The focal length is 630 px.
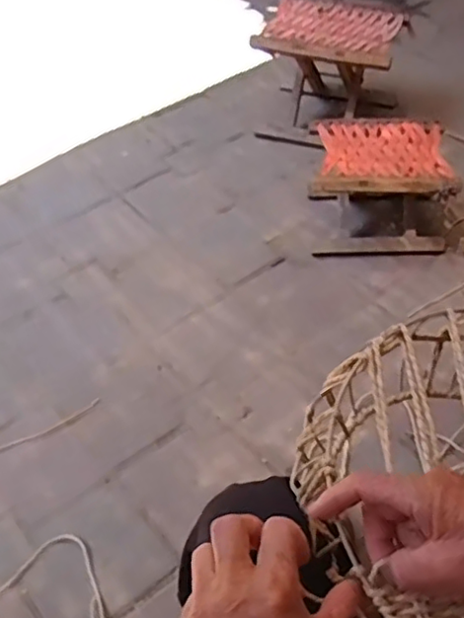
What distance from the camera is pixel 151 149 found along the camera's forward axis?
1.736 metres

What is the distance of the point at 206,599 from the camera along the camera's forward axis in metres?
0.337

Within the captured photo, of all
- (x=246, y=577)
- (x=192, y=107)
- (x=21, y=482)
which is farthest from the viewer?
(x=192, y=107)

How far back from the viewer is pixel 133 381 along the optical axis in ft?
3.815

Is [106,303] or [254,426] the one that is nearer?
[254,426]

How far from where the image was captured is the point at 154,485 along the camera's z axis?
100.5 cm

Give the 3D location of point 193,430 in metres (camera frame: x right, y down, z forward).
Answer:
(-0.066, 0.213, 1.072)

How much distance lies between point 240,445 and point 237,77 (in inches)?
50.23

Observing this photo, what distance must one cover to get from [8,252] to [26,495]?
611 mm

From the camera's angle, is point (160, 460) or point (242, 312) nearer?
point (160, 460)

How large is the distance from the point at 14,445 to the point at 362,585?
0.858 m

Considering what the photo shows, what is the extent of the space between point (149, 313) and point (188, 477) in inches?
15.62

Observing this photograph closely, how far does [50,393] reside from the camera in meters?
1.155

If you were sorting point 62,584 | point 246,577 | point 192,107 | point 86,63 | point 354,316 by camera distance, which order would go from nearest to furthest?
1. point 246,577
2. point 62,584
3. point 354,316
4. point 192,107
5. point 86,63

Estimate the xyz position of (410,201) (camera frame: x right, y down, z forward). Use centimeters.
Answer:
(41.2, -23.8, 146.2)

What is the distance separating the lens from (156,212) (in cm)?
151.9

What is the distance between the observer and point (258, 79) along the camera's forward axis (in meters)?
1.953

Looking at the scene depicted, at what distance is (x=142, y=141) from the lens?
1.757 meters

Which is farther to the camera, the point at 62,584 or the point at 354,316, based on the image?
the point at 354,316

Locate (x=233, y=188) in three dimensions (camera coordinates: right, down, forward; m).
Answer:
(0.010, -0.280, 1.587)

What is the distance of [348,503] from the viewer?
0.358 metres

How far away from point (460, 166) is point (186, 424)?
3.502ft

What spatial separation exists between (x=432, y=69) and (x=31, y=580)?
6.228ft
